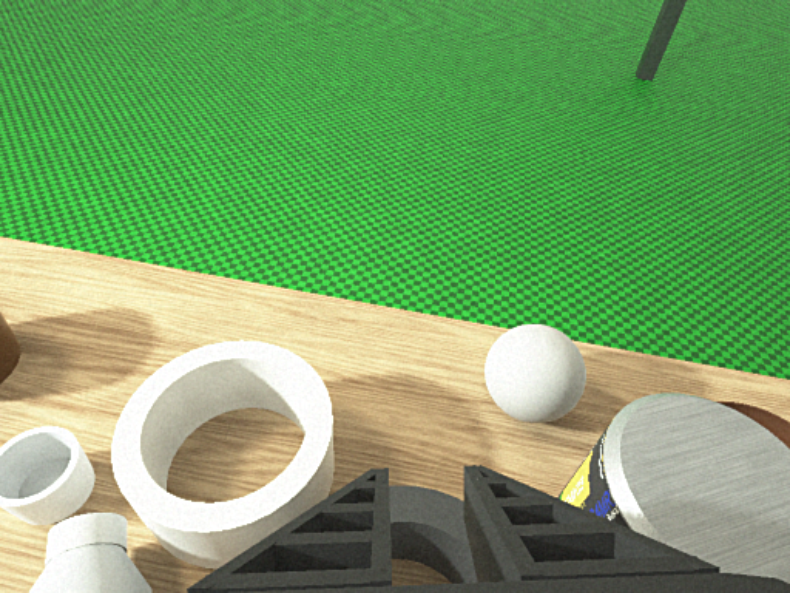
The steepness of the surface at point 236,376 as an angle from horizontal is 90°.
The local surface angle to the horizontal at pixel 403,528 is 89°.
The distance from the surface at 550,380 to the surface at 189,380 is 188 millimeters.
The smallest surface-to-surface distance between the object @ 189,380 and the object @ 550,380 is 92 millimeters.
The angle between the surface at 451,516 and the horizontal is 0°.
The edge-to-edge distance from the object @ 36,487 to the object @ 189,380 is 23 millimeters.
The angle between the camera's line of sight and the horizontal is 46°.
